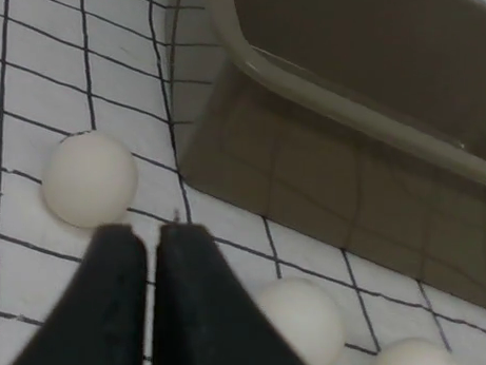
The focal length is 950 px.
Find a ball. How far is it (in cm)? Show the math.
Position in the image: (91, 174)
Edges: (69, 223), (111, 137)
Apparent size = √((111 - 69)² + (223 - 137)²) = 96 px
Real size ≈ 3.9 cm
Depth = focal length × real size / apparent size = 950 × 3.9 / 96 = 38.6 cm
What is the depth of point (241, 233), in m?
0.454
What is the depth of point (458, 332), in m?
0.486
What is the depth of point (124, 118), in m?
0.480
